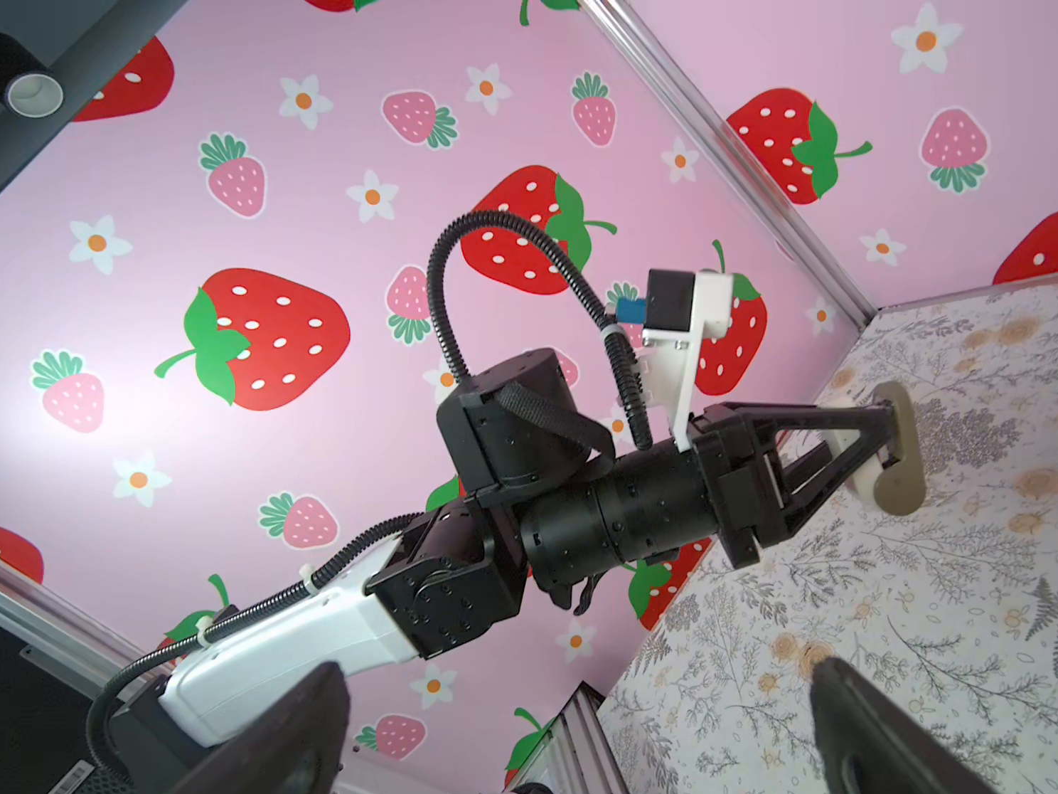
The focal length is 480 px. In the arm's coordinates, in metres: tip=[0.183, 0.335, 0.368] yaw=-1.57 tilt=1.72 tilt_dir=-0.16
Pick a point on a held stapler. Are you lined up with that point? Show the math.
Held stapler: pixel (900, 491)
Going straight down, the gripper lands: below the image
Error right in the image ≈ 0.100 m
Error up in the image ≈ 0.158 m
Image right, in the arm's axes = (cos(yaw), sin(yaw)) = (cos(-1.57), sin(-1.57)) = (0.001, -1.000)
Image up, in the arm's axes = (-sin(yaw), cos(yaw)) = (1.000, 0.001)
Move = error right * image right + error up * image up = 0.100 * (0.001, -1.000) + 0.158 * (1.000, 0.001) = (0.158, -0.100) m
Goal = tip + move = (0.183, 0.335) + (0.158, -0.100) = (0.341, 0.235) m
Distance to move = sqrt(0.158^2 + (-0.100)^2) = 0.187 m
Lined up (within 0.02 m)? 0.187 >= 0.02, so no
